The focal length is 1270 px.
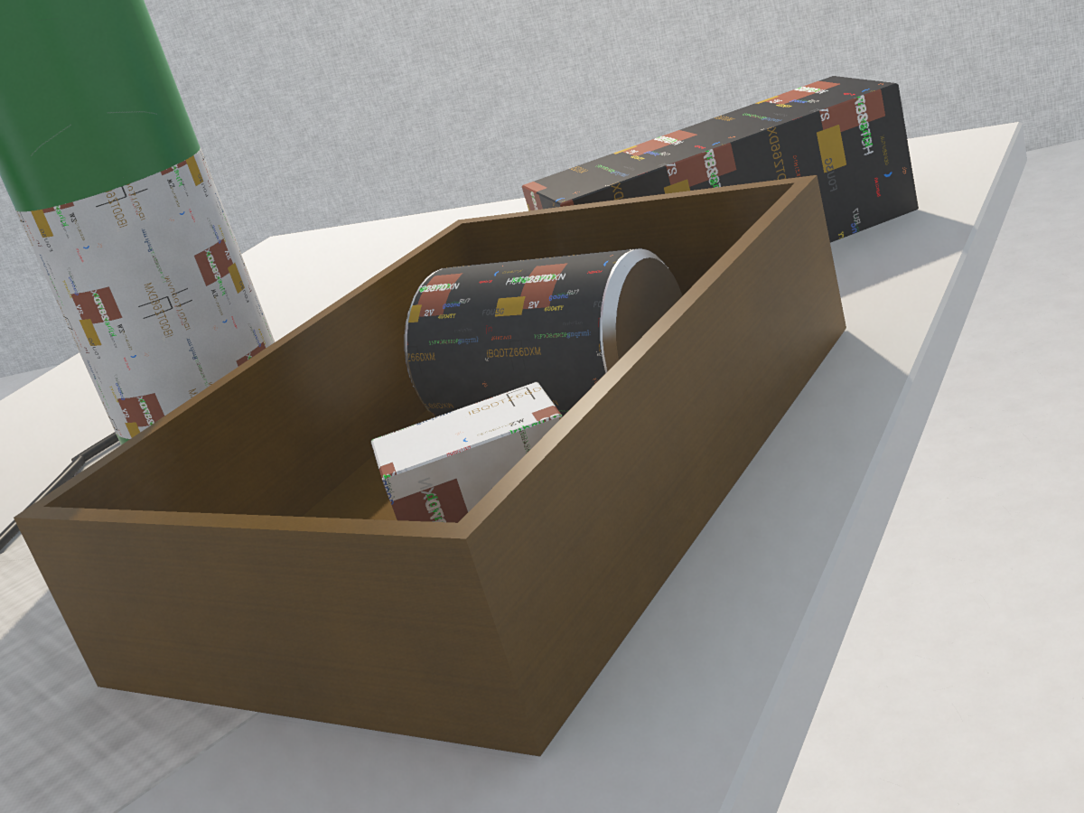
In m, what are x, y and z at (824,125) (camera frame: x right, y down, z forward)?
(0.153, -0.153, 0.688)

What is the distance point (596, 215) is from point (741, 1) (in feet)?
11.042

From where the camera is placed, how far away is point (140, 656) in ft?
1.486

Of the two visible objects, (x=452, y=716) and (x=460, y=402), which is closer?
(x=452, y=716)

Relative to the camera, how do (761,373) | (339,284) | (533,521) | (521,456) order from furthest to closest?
(339,284)
(761,373)
(521,456)
(533,521)

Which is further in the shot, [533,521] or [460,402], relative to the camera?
[460,402]

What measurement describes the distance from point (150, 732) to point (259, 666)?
0.055m

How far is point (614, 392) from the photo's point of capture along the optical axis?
41.0 cm

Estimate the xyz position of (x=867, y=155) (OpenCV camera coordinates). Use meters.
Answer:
(0.180, -0.139, 0.702)

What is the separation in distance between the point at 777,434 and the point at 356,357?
201 mm

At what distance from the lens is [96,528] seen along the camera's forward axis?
0.427 metres

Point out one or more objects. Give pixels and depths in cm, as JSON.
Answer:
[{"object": "can", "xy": [531, 325], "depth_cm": 53.0}]

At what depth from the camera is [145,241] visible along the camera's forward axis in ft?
1.845

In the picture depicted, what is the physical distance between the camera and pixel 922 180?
2.524 ft

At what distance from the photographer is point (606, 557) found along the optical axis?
15.89 inches

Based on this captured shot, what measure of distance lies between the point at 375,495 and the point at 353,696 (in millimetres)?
168

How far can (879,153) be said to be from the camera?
70.3cm

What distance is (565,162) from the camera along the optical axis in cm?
403.9
